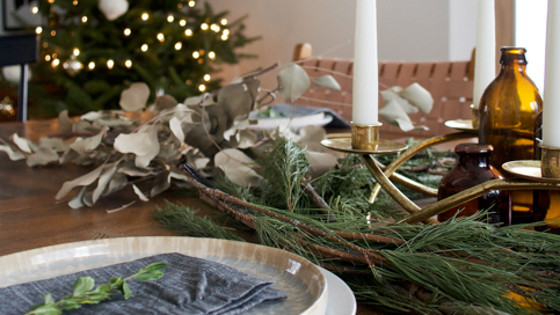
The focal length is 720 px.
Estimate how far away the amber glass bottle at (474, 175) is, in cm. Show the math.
Opposite edges: (491, 145), (491, 223)
Physical size ≈ 5.4 cm
Apparent size = 223 - 145 = 78 px
Distance from the camera = focal length · physical size / apparent size = 720 · 5.4 / 78 = 49.8 cm
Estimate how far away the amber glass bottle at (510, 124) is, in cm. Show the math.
Opposite edges: (525, 58), (511, 222)
Physical size ≈ 13.7 cm
Apparent size = √((525 - 511)² + (222 - 58)²) = 165 px
Distance from the camera = focal length · physical size / apparent size = 720 · 13.7 / 165 = 59.8 cm
